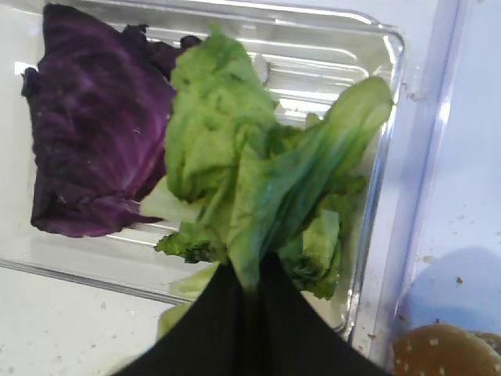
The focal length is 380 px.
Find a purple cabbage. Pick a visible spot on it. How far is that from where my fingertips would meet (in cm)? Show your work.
Where the fingertips would meet: pixel (252, 281), depth ≈ 11.9 cm
Purple cabbage: pixel (99, 99), depth ≈ 18.2 cm
Forward = object depth - fingertip depth = 18.2 - 11.9 = 6.3 cm
Right of the fingertips ≈ -7.2 cm
Down from the fingertips ≈ -6.9 cm
Total distance = √(forward² + right² + down²) = √(6.3² + (-7.2)² + (-6.9)²) = 11.8 cm
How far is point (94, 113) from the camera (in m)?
0.184
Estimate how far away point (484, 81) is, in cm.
19.6
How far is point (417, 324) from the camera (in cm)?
21.7
